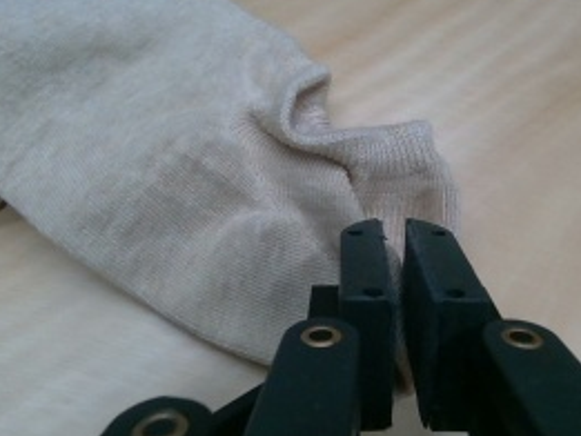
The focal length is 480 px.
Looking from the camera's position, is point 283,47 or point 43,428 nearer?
point 43,428

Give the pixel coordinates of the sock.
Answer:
[127, 154]

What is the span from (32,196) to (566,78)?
0.510 ft

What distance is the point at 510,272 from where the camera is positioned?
117 millimetres

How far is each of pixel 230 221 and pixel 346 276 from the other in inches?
1.28

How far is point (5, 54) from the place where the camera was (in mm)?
115

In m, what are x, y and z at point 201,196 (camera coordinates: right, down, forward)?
(-0.018, -0.004, 0.103)

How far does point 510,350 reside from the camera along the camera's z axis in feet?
0.203

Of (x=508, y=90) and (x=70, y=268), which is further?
(x=508, y=90)

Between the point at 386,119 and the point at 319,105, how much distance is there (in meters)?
0.027

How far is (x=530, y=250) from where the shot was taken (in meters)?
0.120

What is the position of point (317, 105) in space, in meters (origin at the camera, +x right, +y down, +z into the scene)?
(0.007, -0.029, 0.125)

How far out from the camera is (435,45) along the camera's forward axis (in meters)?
0.158

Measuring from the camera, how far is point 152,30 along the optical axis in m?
0.128

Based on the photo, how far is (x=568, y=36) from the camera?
0.524 feet

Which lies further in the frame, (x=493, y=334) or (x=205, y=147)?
(x=205, y=147)

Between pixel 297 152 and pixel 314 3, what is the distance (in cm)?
8.0

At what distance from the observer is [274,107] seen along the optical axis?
0.380 ft
